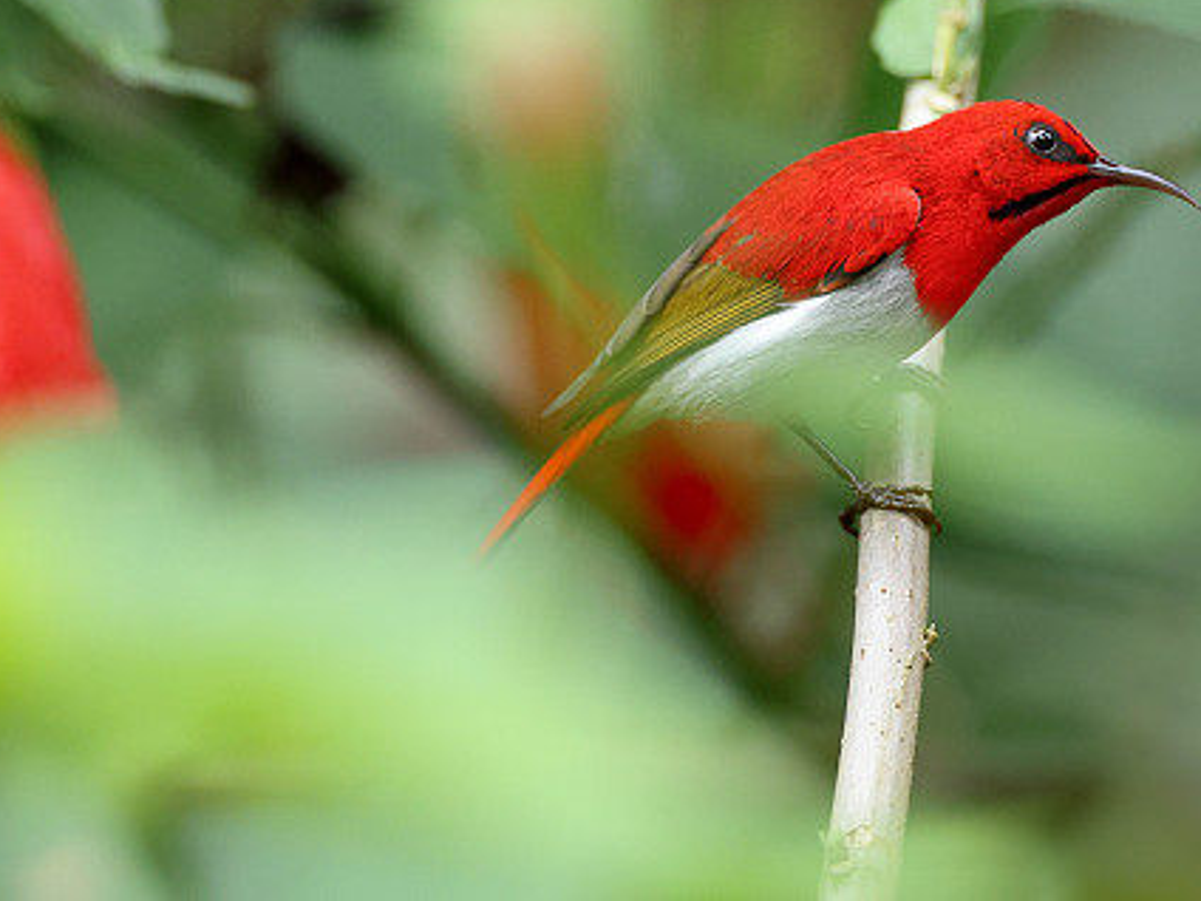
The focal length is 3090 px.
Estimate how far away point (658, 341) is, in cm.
39.9
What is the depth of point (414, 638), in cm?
31.9
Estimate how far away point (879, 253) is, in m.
0.40
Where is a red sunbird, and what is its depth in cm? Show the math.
Location: (837, 264)
Opposite edges: (485, 542), (1080, 134)
Size in pixels = √((1080 − 485)² + (542 − 134)²) = 721 px
Actual size ≈ 9.3 cm
Distance from the camera = focal length × actual size / size in pixels = 3090 × 9.3 / 721 = 39.9 cm
